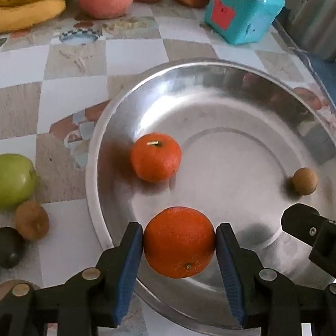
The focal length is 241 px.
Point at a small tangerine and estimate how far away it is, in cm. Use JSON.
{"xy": [155, 157], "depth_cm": 16.0}
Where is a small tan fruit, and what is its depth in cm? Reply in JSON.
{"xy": [304, 180], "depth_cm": 19.0}
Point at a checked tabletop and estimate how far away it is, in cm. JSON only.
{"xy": [16, 101], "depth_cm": 18.2}
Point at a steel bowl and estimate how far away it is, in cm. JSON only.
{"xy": [114, 109], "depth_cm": 16.5}
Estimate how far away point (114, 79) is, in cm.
21.4
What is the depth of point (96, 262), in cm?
14.7
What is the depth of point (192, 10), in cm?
31.1
